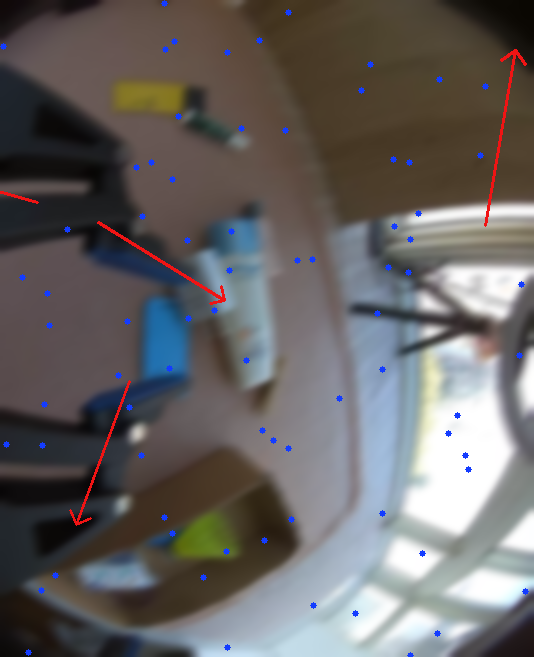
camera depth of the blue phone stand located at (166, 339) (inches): 7.4
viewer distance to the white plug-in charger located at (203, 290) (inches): 6.8
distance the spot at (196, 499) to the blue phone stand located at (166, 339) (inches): 5.2
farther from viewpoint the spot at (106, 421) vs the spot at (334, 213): spot at (334, 213)
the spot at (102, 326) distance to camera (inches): 6.5
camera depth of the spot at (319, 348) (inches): 11.5
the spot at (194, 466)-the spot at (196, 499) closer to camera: spot at (196, 499)
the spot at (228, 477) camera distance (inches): 7.3
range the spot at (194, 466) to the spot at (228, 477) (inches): 1.7
